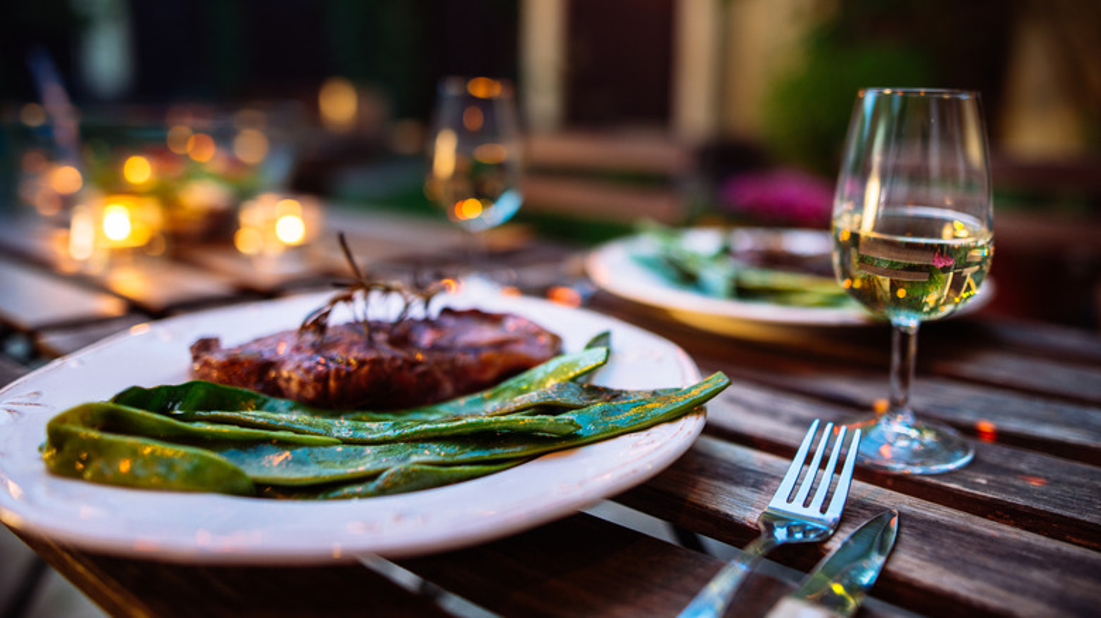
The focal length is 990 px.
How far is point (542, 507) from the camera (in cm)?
33.0
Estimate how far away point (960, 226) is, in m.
0.447
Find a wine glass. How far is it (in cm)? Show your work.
Pixel: (912, 244)
Endpoints: (909, 473), (918, 89)
Apparent size = √((918 - 909)² + (473 - 89)²) = 384 px
Actual size ≈ 17.2 cm
Distance = focal length × actual size / apparent size = 990 × 17.2 / 384 = 44.3 cm
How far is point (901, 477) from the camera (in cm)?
42.0
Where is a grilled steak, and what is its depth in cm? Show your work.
Pixel: (383, 360)
Endpoints: (194, 371), (561, 346)
Apparent size = √((561 - 194)² + (371 - 346)²) = 368 px
Actual size ≈ 16.8 cm
Distance = focal length × actual size / apparent size = 990 × 16.8 / 368 = 45.2 cm
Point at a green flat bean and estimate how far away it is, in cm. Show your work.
Pixel: (463, 449)
Endpoints: (226, 457), (726, 385)
Apparent size = √((726 - 226)² + (457 - 385)²) = 505 px
Actual size ≈ 19.1 cm
Distance = focal length × actual size / apparent size = 990 × 19.1 / 505 = 37.4 cm
